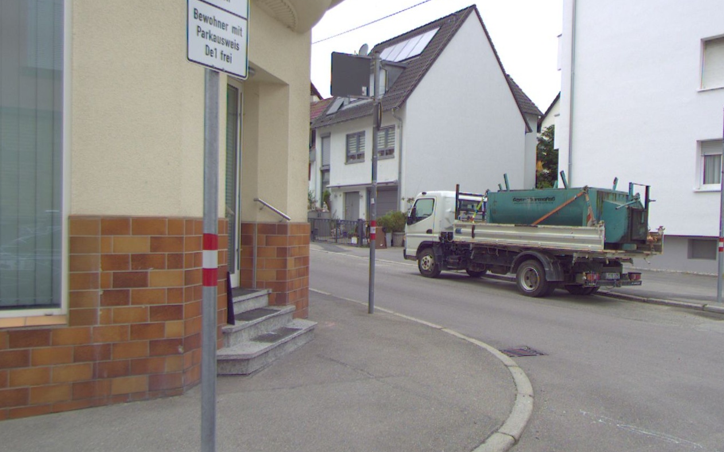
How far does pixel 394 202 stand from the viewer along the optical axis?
25.6m

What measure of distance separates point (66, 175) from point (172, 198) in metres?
0.71

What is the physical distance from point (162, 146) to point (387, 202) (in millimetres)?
22550

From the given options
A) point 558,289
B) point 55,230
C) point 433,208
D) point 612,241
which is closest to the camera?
point 55,230

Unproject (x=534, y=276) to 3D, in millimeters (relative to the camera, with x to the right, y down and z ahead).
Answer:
(3541, 989, 11484)

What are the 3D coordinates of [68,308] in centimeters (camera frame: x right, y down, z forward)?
(-202, 55, 397)

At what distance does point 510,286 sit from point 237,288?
776cm

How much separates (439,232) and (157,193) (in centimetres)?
1042

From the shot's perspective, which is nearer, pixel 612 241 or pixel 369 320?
pixel 369 320

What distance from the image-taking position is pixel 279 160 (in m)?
6.23

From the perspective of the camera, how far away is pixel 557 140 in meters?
19.4

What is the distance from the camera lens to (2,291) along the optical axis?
13.5ft

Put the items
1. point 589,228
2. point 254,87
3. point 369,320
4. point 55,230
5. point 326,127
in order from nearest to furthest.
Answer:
point 55,230 < point 254,87 < point 369,320 < point 589,228 < point 326,127

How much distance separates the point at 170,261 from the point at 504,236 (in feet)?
29.8

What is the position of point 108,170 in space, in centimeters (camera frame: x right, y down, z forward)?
(-180, -38, 410)

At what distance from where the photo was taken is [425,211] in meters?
14.4

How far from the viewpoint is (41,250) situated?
162 inches

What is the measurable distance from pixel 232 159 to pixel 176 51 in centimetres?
339

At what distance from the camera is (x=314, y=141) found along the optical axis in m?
31.9

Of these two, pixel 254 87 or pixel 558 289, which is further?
pixel 558 289

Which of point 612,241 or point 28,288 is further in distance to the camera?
point 612,241

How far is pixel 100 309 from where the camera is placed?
4062mm

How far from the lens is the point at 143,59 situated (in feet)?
13.7
